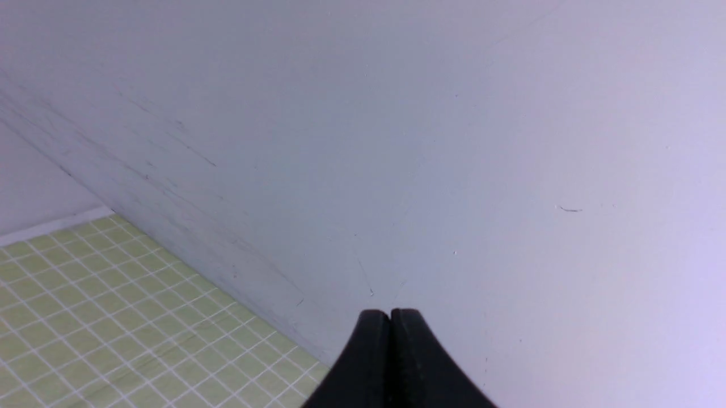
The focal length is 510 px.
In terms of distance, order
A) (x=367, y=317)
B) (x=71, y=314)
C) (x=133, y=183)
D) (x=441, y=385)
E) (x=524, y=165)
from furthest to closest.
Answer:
(x=133, y=183) → (x=71, y=314) → (x=524, y=165) → (x=367, y=317) → (x=441, y=385)

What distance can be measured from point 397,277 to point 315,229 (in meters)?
0.145

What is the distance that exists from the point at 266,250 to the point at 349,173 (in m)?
0.250

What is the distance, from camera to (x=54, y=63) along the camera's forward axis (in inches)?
36.70

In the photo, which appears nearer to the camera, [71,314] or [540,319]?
[540,319]

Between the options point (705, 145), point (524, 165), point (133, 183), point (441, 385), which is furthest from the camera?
point (133, 183)

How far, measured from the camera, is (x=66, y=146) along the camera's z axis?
3.359 feet

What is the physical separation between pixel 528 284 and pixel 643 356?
0.145 meters

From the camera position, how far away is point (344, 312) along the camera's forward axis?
0.823 meters

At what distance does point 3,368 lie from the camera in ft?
2.289

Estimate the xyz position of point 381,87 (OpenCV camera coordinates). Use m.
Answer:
(0.009, -0.148, 0.602)

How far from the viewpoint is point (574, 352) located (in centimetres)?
62.8

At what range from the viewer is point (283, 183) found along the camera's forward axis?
2.482 feet

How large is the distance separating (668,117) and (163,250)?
34.89 inches

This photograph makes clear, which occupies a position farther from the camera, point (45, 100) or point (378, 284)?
point (45, 100)

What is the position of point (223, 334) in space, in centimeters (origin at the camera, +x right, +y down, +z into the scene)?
(-25.6, 20.5, 87.7)

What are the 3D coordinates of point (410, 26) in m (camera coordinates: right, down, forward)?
(0.039, -0.200, 0.552)

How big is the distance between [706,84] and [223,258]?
0.756m

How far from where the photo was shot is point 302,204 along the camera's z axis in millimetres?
756

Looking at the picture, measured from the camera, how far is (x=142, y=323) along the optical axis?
2.760 feet

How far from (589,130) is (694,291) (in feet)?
0.652

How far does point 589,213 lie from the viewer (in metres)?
0.543
